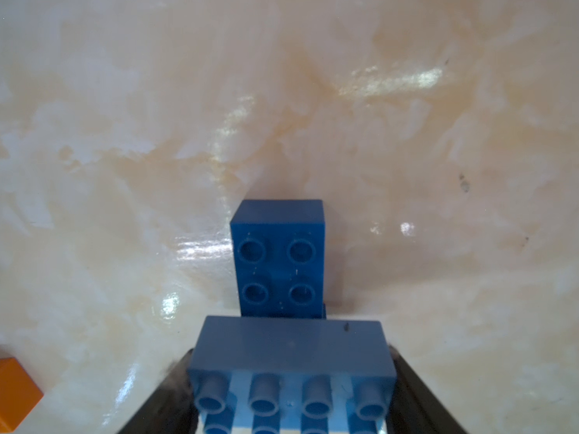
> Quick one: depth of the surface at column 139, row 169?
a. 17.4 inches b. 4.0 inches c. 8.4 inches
b
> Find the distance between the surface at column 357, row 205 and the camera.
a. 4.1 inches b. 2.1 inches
a
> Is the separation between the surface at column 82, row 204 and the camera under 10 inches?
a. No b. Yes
b
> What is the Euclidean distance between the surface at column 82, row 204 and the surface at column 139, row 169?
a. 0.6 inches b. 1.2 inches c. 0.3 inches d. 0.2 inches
b
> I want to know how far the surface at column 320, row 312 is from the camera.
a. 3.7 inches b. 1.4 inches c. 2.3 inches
a
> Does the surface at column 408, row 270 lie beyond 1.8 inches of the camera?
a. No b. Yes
b
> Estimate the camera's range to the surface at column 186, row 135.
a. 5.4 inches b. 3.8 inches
b
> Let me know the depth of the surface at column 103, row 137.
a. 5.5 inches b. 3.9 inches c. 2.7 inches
b
